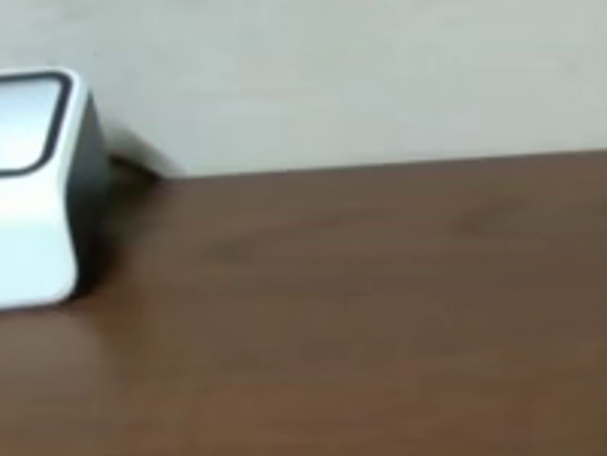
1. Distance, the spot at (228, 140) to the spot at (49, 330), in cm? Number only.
18.4
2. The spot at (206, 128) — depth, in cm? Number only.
62.2
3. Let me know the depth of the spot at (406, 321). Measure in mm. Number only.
447
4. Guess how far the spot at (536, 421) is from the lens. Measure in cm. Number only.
36.6
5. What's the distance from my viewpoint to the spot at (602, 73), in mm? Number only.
568
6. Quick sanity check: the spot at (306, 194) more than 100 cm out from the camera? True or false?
false
